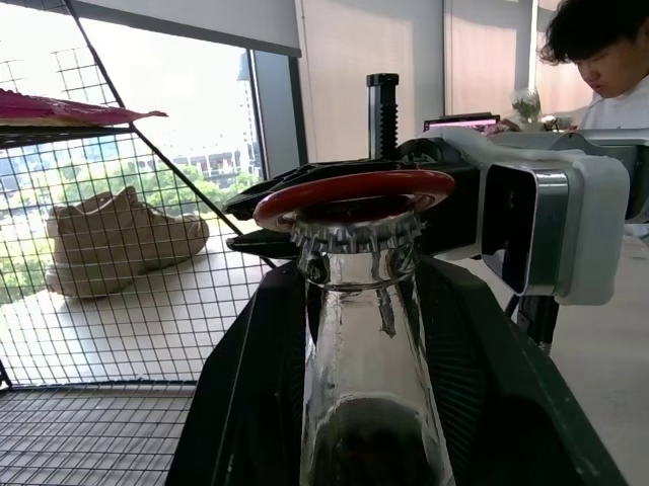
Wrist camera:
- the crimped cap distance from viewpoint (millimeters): 80
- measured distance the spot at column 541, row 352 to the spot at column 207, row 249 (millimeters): 660
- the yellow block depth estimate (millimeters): No yellow block in view.
